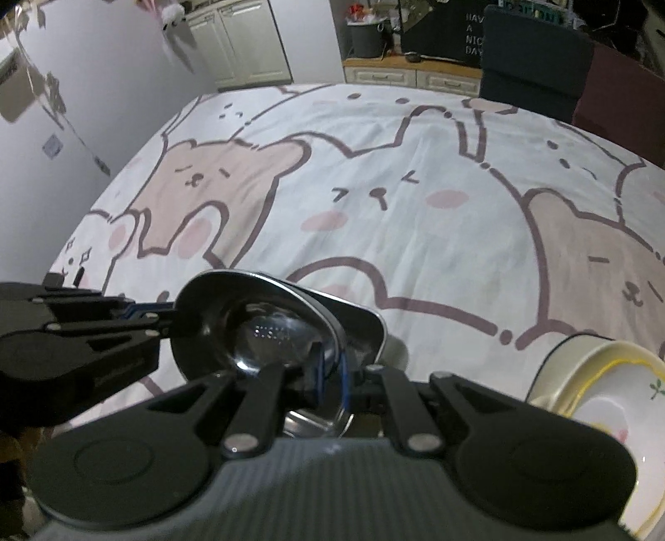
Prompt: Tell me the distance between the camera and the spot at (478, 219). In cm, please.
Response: 31.2 cm

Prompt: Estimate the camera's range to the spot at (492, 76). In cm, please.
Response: 81.7 cm

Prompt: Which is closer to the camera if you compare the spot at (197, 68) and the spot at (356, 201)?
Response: the spot at (356, 201)

